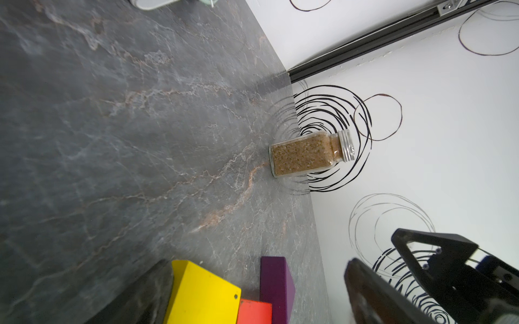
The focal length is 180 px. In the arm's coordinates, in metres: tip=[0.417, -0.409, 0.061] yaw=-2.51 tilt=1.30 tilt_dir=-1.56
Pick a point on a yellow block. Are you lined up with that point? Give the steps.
Yellow block: at (201, 292)
Going straight down, the gripper lands at: (201, 265)
Error right in the picture ≈ 0.003 m
Error up in the picture ≈ -0.013 m
Picture right, in the arm's axes = (cos(yaw), sin(yaw)) = (cos(-2.51), sin(-2.51)) = (-0.807, -0.590)
Picture up, in the arm's axes = (-sin(yaw), cos(yaw)) = (0.590, -0.807)
Move = error right × picture right + error up × picture up = 0.003 × (-0.807, -0.590) + (-0.013) × (0.590, -0.807) = (-0.010, 0.009) m
New position = tip + move = (0.417, -0.409) + (-0.010, 0.009) = (0.407, -0.400) m
Length of the move = √((-0.010)² + 0.009²) = 0.013 m
Lined up (within 0.02 m)? 0.013 < 0.02, so yes
